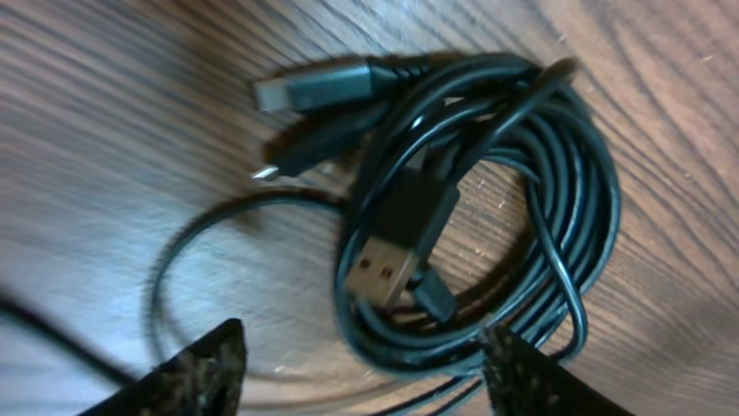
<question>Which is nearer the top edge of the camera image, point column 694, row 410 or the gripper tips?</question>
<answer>The gripper tips.</answer>
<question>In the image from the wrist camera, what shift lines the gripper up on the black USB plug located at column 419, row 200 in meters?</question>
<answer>Right by 0.014 m, up by 0.028 m.</answer>
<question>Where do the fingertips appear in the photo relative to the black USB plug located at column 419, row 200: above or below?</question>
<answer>Below.</answer>
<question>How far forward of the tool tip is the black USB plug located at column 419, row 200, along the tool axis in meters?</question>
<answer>0.024 m.</answer>
